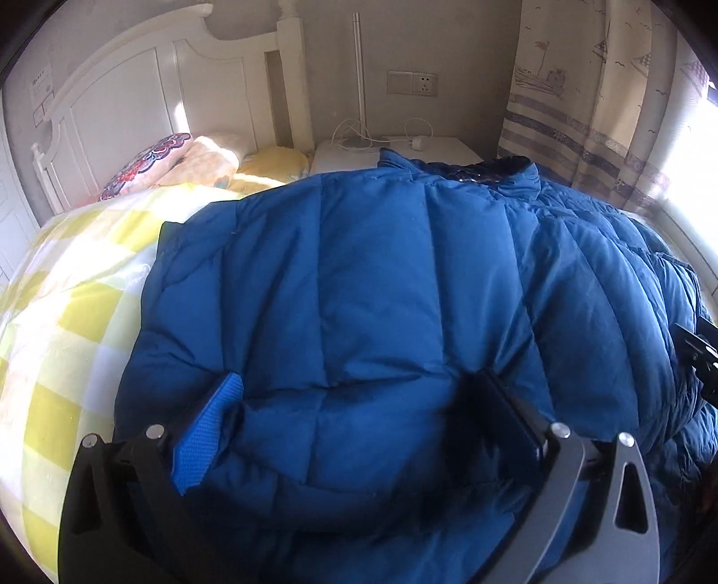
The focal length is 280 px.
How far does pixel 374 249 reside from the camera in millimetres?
122

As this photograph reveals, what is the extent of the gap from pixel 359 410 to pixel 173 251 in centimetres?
13.5

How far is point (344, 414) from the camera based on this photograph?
0.305 ft

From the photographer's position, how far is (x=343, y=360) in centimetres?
10.4

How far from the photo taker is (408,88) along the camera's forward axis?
73.0 cm

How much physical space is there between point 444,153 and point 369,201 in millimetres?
756

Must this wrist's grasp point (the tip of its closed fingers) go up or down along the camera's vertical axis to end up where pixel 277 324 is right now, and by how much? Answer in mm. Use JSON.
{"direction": "up", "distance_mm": 23}

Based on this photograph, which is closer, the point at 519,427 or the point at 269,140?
the point at 519,427

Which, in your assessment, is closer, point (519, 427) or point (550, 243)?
point (519, 427)

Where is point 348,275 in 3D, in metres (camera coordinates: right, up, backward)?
(-0.004, 0.008, -0.118)

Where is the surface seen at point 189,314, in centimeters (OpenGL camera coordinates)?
(-8.1, -0.9, -11.5)

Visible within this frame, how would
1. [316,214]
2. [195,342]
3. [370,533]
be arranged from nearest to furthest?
1. [370,533]
2. [195,342]
3. [316,214]

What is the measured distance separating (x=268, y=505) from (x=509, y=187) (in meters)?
0.293

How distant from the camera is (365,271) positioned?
11.8cm

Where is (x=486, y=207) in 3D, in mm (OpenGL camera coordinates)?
(72, 49, -138)

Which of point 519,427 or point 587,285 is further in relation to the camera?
point 587,285

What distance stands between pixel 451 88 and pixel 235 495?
1.085 m

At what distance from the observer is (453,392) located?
10.3cm

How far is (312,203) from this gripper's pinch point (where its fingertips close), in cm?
8.7

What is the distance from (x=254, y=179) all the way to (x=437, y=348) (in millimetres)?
728

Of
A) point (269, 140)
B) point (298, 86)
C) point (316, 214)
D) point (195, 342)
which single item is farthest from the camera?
point (269, 140)

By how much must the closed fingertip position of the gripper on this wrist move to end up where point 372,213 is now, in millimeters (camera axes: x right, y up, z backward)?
(7, 75, -1)

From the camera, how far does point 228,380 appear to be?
0.096 metres

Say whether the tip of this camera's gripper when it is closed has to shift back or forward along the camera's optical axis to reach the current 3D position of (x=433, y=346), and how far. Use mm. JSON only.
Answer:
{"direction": "back", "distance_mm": 21}

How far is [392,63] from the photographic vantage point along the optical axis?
66.1cm

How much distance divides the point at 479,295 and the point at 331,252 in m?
0.070

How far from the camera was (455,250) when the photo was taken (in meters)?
0.125
